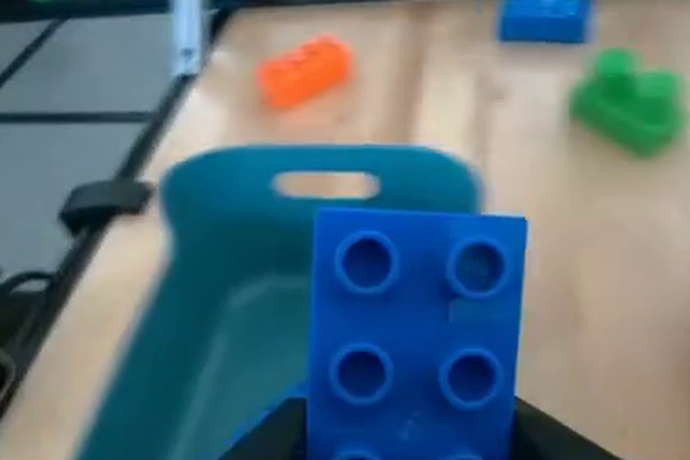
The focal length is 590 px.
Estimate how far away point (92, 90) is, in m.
1.75
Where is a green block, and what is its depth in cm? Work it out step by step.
Pixel: (625, 101)
Edge pixels: (588, 75), (684, 129)
Size in the image = sqrt((684 - 588)^2 + (129 - 75)^2) = 110 px
Actual size: about 6.2 cm
Depth = focal length * actual size / size in the image = 590 * 6.2 / 110 = 33.3 cm
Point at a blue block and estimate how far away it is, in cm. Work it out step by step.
Pixel: (418, 270)
Edge pixels: (307, 407), (512, 418)
Size in the image = sqrt((512 - 307)^2 + (418 - 407)^2) = 205 px
Actual size: about 3.1 cm
Depth = focal length * actual size / size in the image = 590 * 3.1 / 205 = 8.9 cm
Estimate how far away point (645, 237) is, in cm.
30.2
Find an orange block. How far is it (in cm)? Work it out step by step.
Pixel: (308, 70)
Edge pixels: (263, 91), (349, 51)
Size in the image = sqrt((349 - 263)^2 + (91 - 51)^2) = 95 px
Actual size: about 6.8 cm
Depth = focal length * actual size / size in the image = 590 * 6.8 / 95 = 42.2 cm
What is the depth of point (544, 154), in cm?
35.2
